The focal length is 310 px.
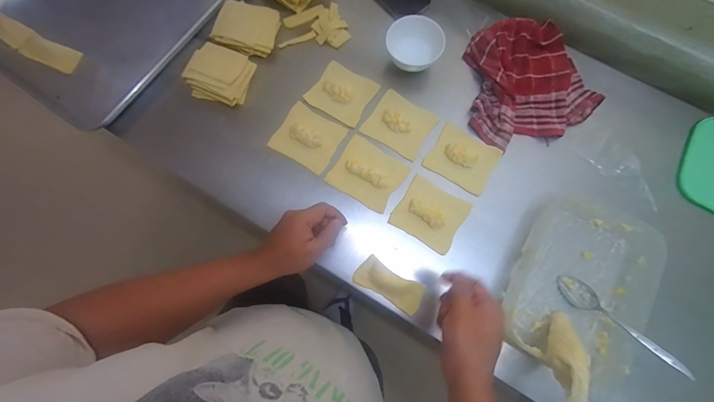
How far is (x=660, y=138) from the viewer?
0.542 meters

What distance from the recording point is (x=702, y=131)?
1.773 feet

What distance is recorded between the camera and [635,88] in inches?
22.55

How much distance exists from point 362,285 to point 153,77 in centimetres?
53.4

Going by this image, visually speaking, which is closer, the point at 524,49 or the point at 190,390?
the point at 190,390

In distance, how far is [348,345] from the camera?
0.451 meters

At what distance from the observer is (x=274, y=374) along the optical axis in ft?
1.007

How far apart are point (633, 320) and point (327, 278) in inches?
42.07

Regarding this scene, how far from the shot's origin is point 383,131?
0.549 m

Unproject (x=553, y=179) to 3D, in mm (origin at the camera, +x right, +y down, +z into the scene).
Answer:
(341, -38, 534)

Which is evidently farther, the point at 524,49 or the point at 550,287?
the point at 524,49

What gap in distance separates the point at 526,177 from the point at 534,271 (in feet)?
0.522

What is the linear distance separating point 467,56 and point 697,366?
0.613 m

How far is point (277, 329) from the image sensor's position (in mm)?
394

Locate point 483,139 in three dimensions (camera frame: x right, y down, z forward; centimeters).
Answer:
(22.4, -11.0, 54.8)

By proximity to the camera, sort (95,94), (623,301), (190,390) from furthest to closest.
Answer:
(95,94)
(623,301)
(190,390)

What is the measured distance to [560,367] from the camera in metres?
0.399

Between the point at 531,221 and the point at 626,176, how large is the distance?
0.606 feet

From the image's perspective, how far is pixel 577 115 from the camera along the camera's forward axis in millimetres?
548

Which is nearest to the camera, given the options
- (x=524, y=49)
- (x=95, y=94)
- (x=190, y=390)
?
(x=190, y=390)

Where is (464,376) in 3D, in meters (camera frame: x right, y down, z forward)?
(0.112, 0.184, 0.323)

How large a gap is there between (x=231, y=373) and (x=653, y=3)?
79.1 cm

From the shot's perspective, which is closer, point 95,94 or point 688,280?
point 688,280
